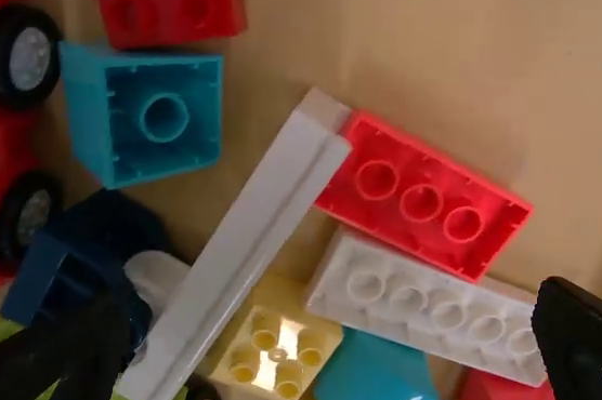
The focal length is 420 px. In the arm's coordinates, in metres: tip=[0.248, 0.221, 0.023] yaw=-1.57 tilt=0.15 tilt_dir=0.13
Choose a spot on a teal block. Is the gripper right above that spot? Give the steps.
Teal block: at (148, 116)
Where the gripper would land: (333, 225)
Gap right in the image ≈ -0.049 m
Gap up in the image ≈ 0.037 m
Image right, in the arm's axes = (cos(yaw), sin(yaw)) = (cos(-1.57), sin(-1.57)) = (0.001, -1.000)
Image up, in the arm's axes = (-sin(yaw), cos(yaw)) = (1.000, 0.001)
Move = gap right × image right + gap up × image up = -0.049 × (0.001, -1.000) + 0.037 × (1.000, 0.001) = (0.037, 0.049) m
Goal = tip + move = (0.248, 0.221) + (0.037, 0.049) = (0.285, 0.270) m
Distance to move = √(0.037² + 0.049²) = 0.061 m
Lined up (within 0.02 m)? 0.061 ≥ 0.02, so no
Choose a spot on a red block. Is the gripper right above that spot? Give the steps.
Red block: at (423, 195)
Where the gripper would land: (333, 225)
Gap right in the image ≈ 0.028 m
Gap up in the image ≈ 0.009 m
Image right, in the arm's axes = (cos(yaw), sin(yaw)) = (cos(-1.57), sin(-1.57)) = (0.001, -1.000)
Image up, in the arm's axes = (-sin(yaw), cos(yaw)) = (1.000, 0.001)
Move = gap right × image right + gap up × image up = 0.028 × (0.001, -1.000) + 0.009 × (1.000, 0.001) = (0.009, -0.028) m
Goal = tip + move = (0.248, 0.221) + (0.009, -0.028) = (0.257, 0.193) m
Distance to move = √(0.009² + (-0.028)²) = 0.029 m
Lined up (within 0.02 m)? 0.029 ≥ 0.02, so no
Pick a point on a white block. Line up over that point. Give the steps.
White block: at (423, 304)
Where the gripper would land: (333, 225)
Gap right in the image ≈ 0.030 m
Gap up in the image ≈ -0.030 m
Image right, in the arm's axes = (cos(yaw), sin(yaw)) = (cos(-1.57), sin(-1.57)) = (0.001, -1.000)
Image up, in the arm's axes = (-sin(yaw), cos(yaw)) = (1.000, 0.001)
Move = gap right × image right + gap up × image up = 0.030 × (0.001, -1.000) + (-0.030) × (1.000, 0.001) = (-0.030, -0.030) m
Goal = tip + move = (0.248, 0.221) + (-0.030, -0.030) = (0.218, 0.191) m
Distance to move = √((-0.030)² + (-0.030)²) = 0.042 m
Lined up already (within 0.02 m)? 0.042 ≥ 0.02, so no
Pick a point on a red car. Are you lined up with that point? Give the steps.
Red car: at (7, 105)
Where the gripper would land: (333, 225)
Gap right in the image ≈ -0.084 m
Gap up in the image ≈ 0.041 m
Image right, in the arm's axes = (cos(yaw), sin(yaw)) = (cos(-1.57), sin(-1.57)) = (0.001, -1.000)
Image up, in the arm's axes = (-sin(yaw), cos(yaw)) = (1.000, 0.001)
Move = gap right × image right + gap up × image up = -0.084 × (0.001, -1.000) + 0.041 × (1.000, 0.001) = (0.041, 0.084) m
Goal = tip + move = (0.248, 0.221) + (0.041, 0.084) = (0.289, 0.305) m
Distance to move = √(0.041² + 0.084²) = 0.093 m
Lined up (within 0.02 m)? 0.093 ≥ 0.02, so no
